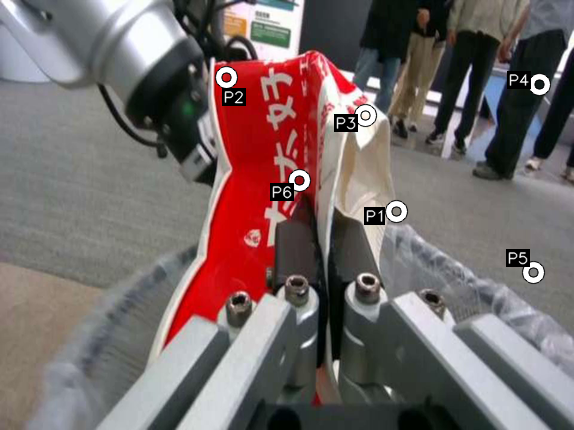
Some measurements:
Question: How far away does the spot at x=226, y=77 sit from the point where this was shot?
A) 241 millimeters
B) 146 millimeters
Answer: B

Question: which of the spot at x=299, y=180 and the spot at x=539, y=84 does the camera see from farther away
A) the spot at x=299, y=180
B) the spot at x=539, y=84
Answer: B

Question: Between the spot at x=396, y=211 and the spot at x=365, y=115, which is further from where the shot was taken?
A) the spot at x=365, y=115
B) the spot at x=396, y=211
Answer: B

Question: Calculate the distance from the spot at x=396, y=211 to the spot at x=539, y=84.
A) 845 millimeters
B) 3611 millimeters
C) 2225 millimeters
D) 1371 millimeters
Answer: D

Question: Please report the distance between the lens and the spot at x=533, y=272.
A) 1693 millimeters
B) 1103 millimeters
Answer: B

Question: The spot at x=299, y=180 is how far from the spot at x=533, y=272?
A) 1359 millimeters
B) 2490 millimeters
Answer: A

